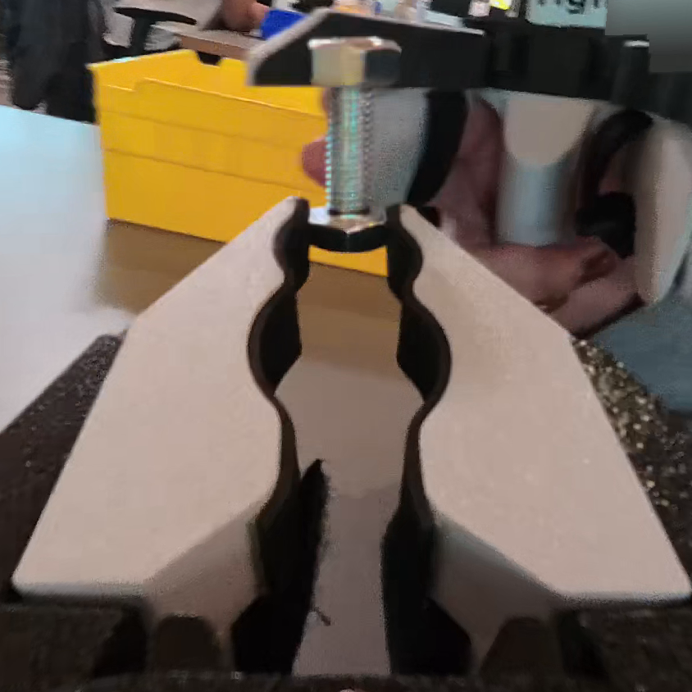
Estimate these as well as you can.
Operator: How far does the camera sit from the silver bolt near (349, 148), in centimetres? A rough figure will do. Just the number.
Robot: 12
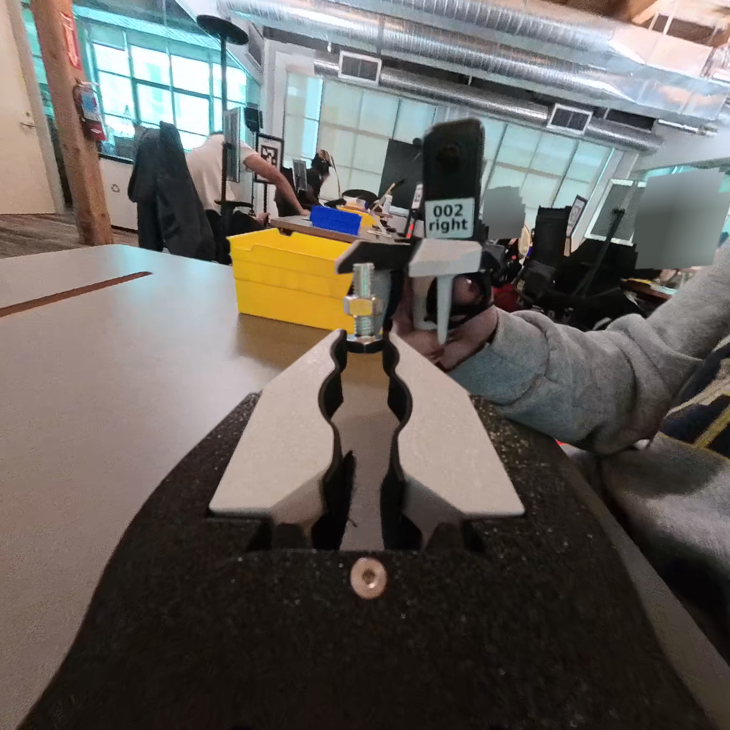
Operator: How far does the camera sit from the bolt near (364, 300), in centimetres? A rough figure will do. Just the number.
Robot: 13
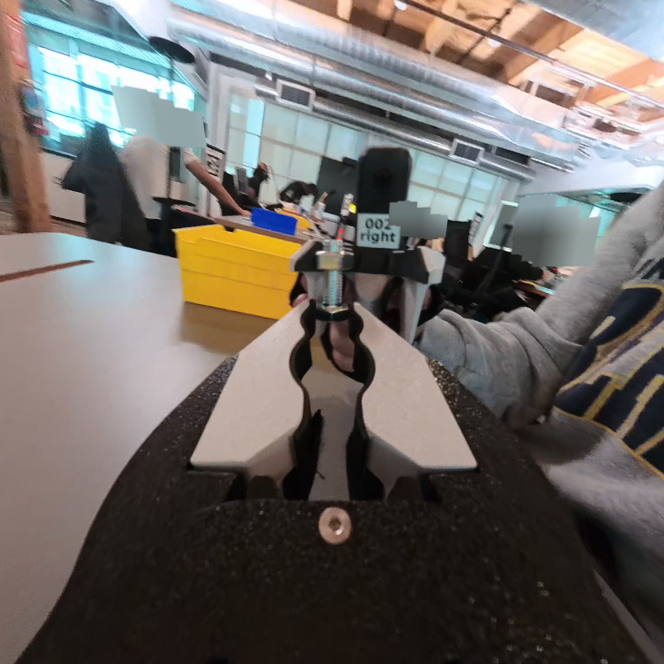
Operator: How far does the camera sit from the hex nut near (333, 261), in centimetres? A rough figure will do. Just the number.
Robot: 12
